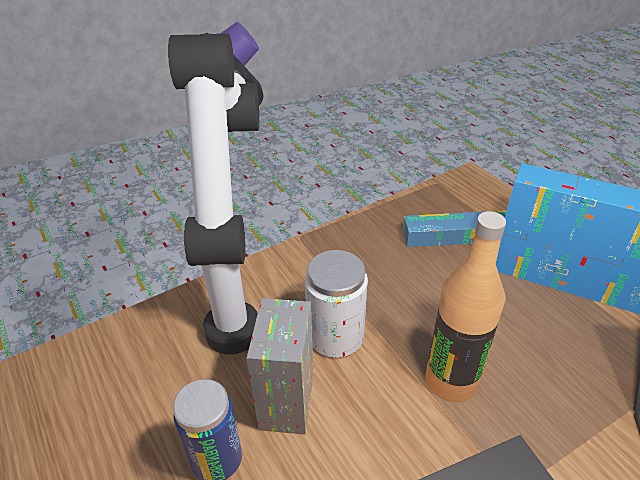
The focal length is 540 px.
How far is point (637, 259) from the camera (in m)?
0.82
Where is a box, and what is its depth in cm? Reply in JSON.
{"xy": [282, 365], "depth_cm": 62.9}
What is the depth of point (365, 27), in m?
3.27
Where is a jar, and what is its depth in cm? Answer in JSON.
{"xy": [336, 302], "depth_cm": 73.5}
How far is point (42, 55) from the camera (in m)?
2.60
